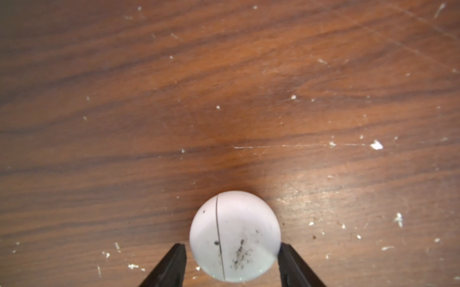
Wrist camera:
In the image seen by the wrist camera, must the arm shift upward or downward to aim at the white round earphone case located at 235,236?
Up.
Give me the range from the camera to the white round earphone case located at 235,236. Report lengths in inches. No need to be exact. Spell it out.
Three inches.
